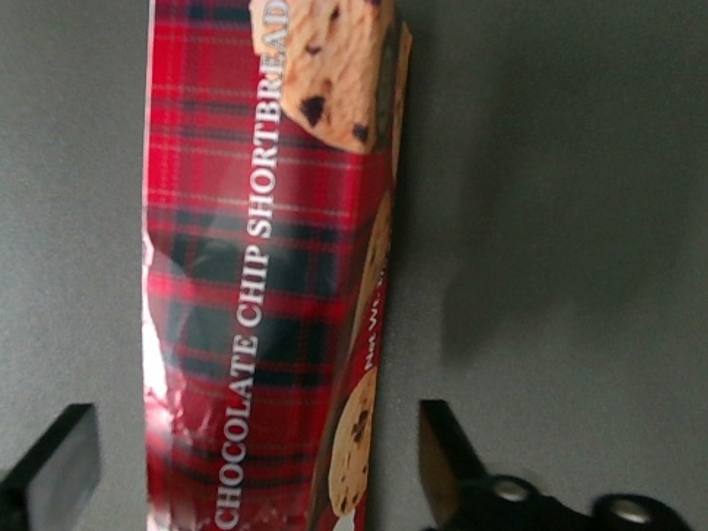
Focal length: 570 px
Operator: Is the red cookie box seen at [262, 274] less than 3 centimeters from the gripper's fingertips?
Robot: no
